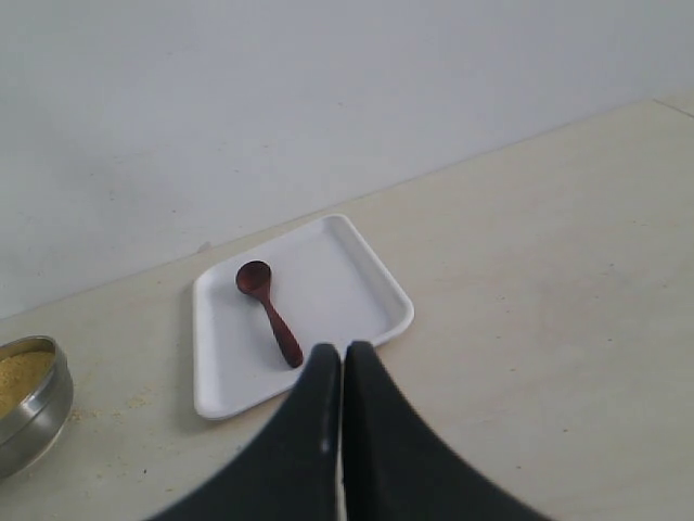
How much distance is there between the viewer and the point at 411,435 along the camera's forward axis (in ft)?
0.26

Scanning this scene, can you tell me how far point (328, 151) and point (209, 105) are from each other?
14.7 cm

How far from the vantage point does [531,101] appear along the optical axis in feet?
2.10

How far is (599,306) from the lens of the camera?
39.3 centimetres

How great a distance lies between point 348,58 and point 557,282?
335 mm

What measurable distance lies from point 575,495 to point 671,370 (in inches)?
4.14

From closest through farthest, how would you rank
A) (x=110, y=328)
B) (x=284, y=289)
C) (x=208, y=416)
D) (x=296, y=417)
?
(x=296, y=417) < (x=208, y=416) < (x=284, y=289) < (x=110, y=328)

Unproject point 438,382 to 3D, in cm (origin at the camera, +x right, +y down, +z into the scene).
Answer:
(6.7, 10.3, 38.1)

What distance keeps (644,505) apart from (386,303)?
0.25m

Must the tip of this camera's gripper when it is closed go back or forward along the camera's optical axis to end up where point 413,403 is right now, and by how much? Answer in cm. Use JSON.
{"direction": "forward", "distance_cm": 25.3}

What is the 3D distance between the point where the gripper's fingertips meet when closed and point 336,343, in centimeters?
33.9

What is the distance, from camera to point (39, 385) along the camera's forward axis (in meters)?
0.44

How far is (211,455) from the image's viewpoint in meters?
0.40

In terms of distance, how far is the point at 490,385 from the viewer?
364 millimetres

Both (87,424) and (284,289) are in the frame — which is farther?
(284,289)

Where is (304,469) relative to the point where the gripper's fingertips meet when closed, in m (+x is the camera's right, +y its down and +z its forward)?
(-0.005, -0.002, -0.050)

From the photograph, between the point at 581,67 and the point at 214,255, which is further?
the point at 214,255

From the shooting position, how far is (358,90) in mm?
618

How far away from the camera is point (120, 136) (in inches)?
24.75

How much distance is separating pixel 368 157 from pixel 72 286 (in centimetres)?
43.5

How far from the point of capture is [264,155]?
2.142 feet

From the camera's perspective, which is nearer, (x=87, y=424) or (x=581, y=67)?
(x=87, y=424)

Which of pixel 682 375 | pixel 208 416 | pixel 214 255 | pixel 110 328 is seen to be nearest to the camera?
pixel 682 375

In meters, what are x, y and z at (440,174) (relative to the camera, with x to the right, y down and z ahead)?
(0.120, -0.080, 0.671)

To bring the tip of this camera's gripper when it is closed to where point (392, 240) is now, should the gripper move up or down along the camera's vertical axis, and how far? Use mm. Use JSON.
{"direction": "up", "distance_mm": 29}

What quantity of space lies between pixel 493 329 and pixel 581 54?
15.01 inches

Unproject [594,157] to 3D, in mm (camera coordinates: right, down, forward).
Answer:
(269, -86, 579)
